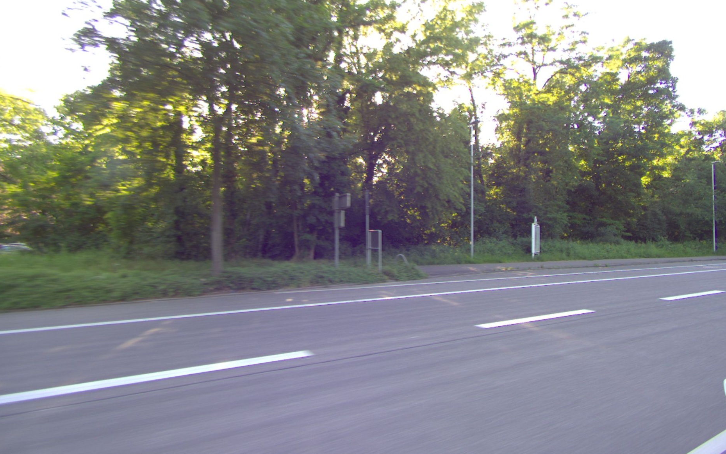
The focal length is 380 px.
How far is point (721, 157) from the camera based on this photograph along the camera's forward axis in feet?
127

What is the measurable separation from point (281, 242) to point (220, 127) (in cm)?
1289

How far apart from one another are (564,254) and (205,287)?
83.7 ft

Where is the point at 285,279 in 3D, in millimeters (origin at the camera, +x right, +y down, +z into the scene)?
(-2460, 1600, 12271)

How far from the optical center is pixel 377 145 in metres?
19.8

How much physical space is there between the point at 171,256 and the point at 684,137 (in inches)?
2032

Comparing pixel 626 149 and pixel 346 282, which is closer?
pixel 346 282

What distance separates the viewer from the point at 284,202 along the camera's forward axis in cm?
1976

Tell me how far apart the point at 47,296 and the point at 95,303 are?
1.12m

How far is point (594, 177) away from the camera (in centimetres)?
3864

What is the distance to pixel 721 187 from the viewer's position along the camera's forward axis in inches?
1545

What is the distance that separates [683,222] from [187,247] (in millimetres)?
44810

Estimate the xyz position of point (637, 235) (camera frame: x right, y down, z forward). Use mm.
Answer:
(28338, 827, 39183)

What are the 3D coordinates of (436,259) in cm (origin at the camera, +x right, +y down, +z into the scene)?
(432, 183, 2256)

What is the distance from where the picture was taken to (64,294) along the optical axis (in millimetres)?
9318

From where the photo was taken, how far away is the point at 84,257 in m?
16.5

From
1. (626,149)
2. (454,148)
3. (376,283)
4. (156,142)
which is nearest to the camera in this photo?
(156,142)

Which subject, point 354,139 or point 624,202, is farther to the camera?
point 624,202

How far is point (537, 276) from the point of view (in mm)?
14103

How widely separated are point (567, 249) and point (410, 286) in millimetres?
22222

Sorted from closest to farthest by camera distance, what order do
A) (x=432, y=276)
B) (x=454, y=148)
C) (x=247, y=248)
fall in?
(x=432, y=276)
(x=247, y=248)
(x=454, y=148)

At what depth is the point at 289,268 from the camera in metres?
12.7
